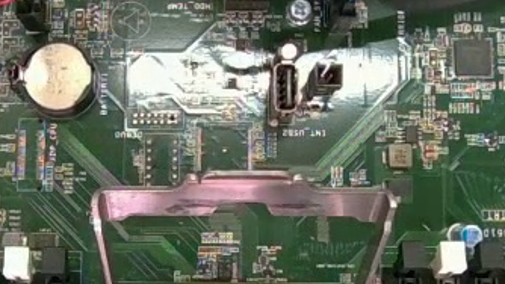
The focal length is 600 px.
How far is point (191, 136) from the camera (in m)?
0.179
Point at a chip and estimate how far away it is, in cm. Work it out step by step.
Location: (472, 53)
Opposite edges: (454, 58), (492, 58)
Size in the image = 492 - 454 = 38 px
Real size ~ 1.1 cm
Distance from the camera = focal length * real size / size in the image = 600 * 1.1 / 38 = 17.4 cm
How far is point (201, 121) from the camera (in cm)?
17.9
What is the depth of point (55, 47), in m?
0.175
